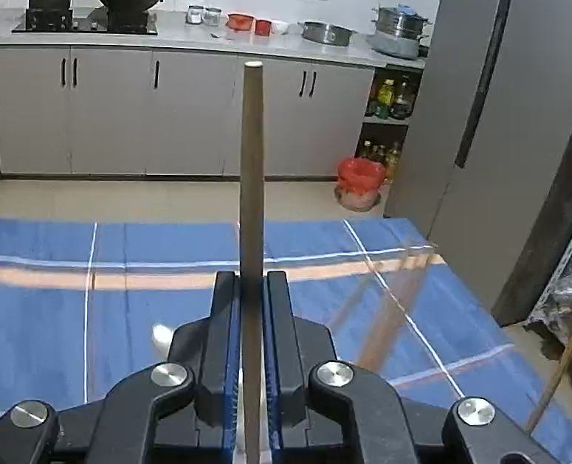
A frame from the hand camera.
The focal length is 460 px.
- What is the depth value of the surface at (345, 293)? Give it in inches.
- About 24.3in.
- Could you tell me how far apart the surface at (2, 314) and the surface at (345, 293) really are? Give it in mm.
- Looks like 439mm.
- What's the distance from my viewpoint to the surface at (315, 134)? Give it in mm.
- It's 2433mm away.
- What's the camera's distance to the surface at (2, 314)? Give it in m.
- Somewhere near 0.445m.
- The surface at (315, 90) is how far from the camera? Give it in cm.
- 228.7cm, roughly.
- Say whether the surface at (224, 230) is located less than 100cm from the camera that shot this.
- Yes.
